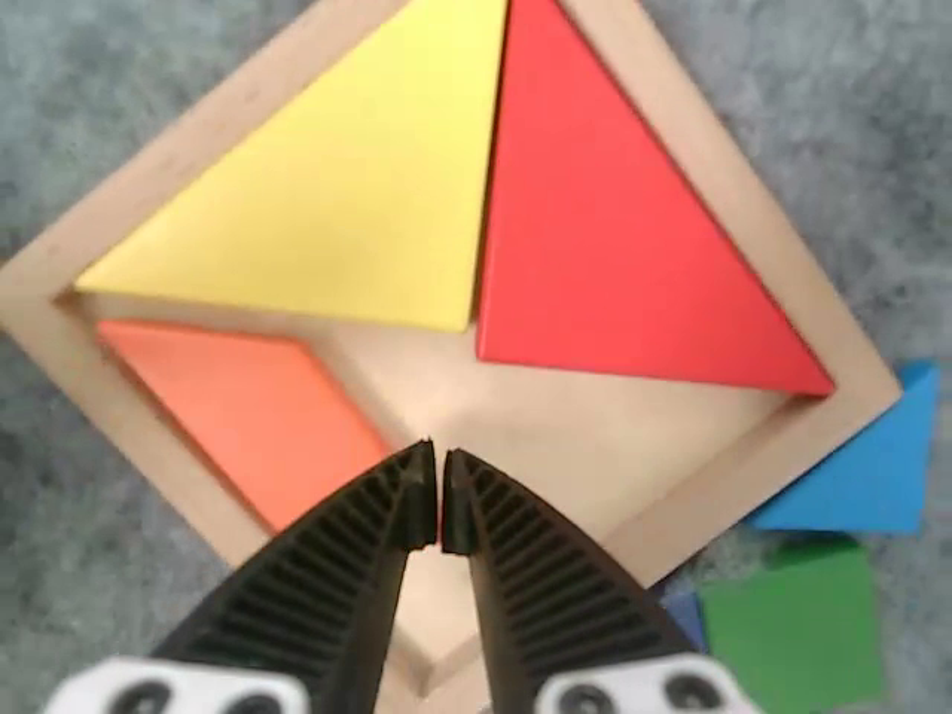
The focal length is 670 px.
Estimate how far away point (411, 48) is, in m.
0.114
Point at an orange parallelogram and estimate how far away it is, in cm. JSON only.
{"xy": [246, 402], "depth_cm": 12.5}
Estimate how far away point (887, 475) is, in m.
0.130
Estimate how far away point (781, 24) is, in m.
0.122
